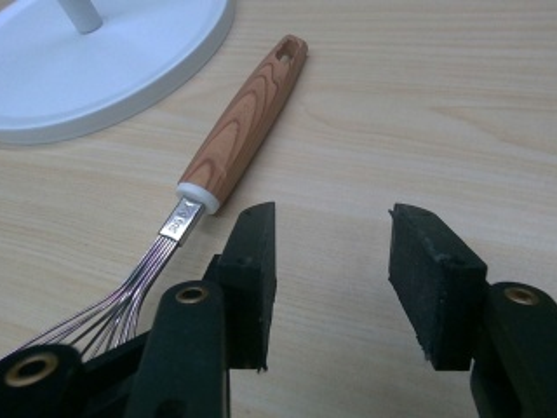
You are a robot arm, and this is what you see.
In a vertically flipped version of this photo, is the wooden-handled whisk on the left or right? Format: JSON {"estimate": "left"}
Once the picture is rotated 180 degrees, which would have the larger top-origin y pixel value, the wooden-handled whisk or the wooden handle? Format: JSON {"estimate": "the wooden handle"}
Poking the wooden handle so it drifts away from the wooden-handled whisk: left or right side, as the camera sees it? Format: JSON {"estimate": "left"}
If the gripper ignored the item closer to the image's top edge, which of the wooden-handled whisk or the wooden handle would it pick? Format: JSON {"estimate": "the wooden-handled whisk"}
